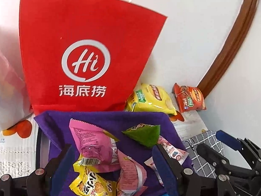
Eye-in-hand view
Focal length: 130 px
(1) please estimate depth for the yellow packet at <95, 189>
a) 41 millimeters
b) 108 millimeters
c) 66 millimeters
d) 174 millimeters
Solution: d
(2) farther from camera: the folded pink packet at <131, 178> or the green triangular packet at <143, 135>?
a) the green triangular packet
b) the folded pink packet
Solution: a
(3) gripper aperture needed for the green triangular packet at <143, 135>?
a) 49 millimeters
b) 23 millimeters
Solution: a
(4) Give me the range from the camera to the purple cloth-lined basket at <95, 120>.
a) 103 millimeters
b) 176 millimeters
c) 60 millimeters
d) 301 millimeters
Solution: d
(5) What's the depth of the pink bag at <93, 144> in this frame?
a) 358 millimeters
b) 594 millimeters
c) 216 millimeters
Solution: c
